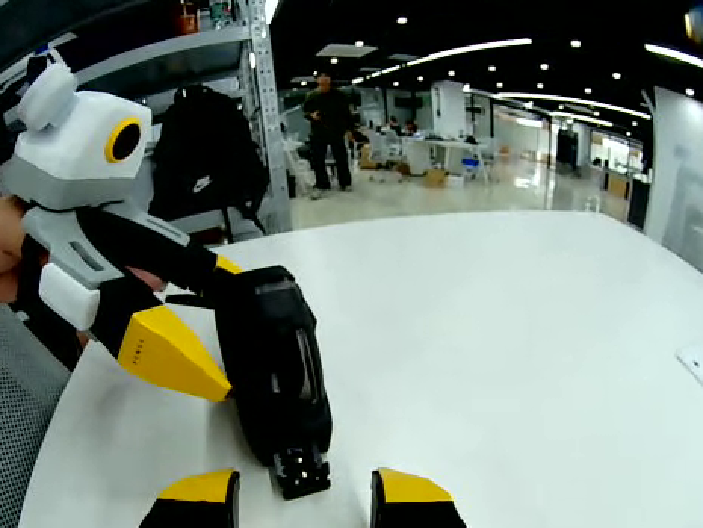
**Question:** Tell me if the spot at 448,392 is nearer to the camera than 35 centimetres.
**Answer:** yes

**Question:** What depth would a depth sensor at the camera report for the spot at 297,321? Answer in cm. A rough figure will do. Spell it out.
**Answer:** fifteen centimetres

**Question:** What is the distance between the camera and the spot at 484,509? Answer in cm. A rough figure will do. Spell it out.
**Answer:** twelve centimetres

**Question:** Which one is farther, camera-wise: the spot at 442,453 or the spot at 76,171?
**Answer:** the spot at 442,453

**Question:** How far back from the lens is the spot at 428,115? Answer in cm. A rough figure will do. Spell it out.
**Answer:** five hundred thirty-eight centimetres

